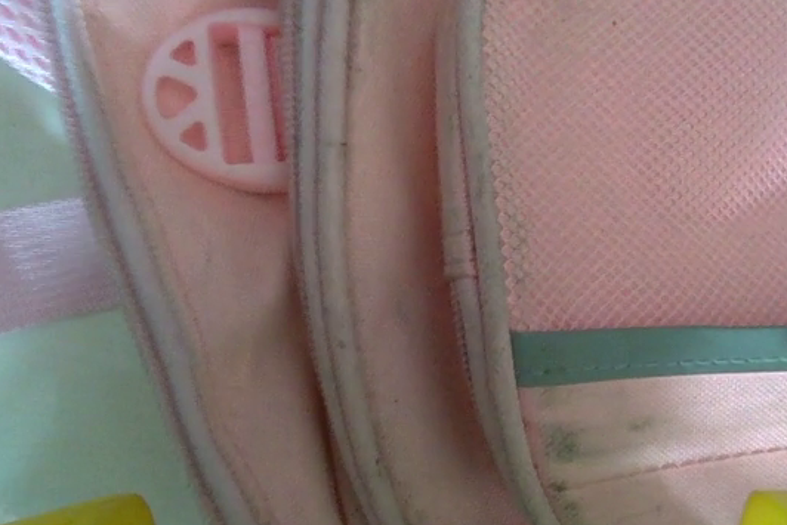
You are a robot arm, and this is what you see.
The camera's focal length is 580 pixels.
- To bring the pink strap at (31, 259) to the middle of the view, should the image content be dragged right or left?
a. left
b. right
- b
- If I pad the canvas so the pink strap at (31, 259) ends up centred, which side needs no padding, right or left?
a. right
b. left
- a
